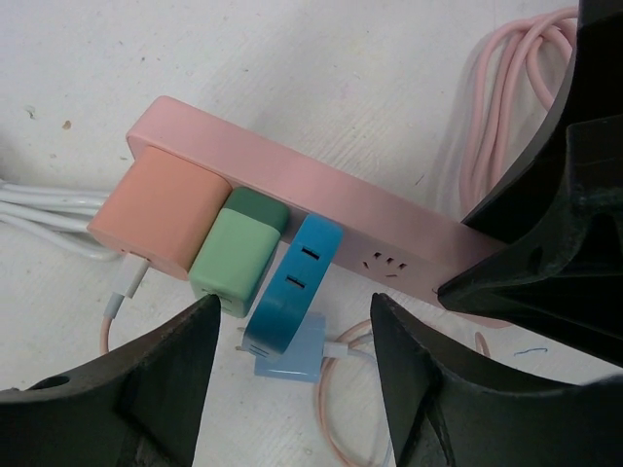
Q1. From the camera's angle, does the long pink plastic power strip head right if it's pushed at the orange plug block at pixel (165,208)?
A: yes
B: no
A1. B

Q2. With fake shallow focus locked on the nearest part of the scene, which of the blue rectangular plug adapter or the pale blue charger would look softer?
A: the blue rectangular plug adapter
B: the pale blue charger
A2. B

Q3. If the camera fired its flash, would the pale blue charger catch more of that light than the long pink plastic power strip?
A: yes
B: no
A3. B

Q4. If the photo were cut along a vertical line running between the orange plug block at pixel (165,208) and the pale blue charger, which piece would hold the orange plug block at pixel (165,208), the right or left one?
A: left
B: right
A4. A

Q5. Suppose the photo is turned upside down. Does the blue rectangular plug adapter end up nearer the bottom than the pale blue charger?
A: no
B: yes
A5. B

